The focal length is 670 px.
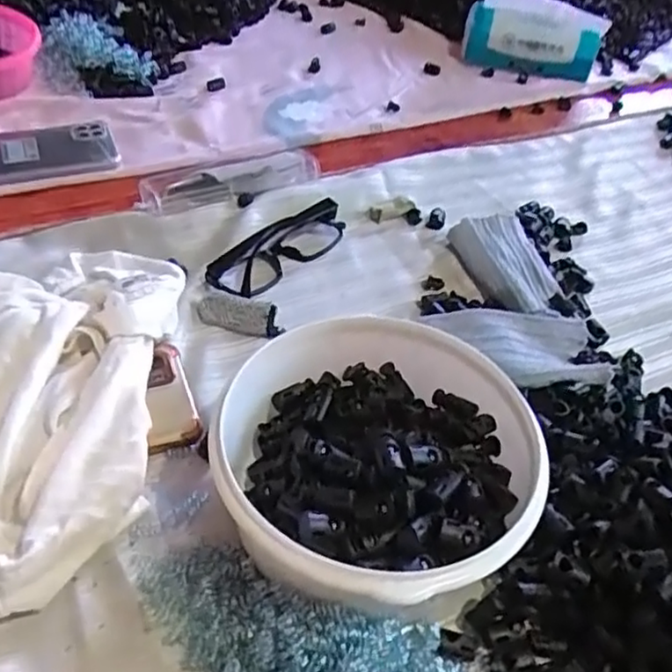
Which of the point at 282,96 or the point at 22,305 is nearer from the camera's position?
the point at 22,305

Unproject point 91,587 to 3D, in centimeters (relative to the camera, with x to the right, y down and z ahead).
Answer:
(-12.6, 12.9, 33.8)

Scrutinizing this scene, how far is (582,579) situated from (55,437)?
283 millimetres

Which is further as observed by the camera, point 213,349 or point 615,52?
point 615,52

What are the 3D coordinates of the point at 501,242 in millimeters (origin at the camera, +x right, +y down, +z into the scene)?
(131, -74, 533)

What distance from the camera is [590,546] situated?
0.34 metres

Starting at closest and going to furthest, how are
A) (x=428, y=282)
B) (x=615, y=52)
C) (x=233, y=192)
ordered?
(x=428, y=282) → (x=233, y=192) → (x=615, y=52)

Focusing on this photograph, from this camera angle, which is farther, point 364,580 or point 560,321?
point 560,321

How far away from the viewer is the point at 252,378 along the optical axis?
35.8 cm

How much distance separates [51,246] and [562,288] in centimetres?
41.1

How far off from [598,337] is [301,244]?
0.25 m

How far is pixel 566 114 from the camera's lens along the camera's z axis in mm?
811

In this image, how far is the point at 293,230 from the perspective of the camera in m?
0.56

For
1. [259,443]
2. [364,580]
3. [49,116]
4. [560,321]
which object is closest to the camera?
[364,580]

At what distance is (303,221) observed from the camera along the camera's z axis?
56.5 cm

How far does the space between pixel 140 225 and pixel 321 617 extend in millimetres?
382

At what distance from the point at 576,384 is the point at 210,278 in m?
0.27

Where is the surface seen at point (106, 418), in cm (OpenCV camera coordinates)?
(-12.6, 4.5, 36.4)

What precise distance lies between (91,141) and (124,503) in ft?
1.48

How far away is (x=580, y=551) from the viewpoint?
13.44 inches

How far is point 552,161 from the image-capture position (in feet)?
2.31

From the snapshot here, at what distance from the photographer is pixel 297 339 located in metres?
0.37

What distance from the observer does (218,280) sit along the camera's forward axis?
20.01 inches
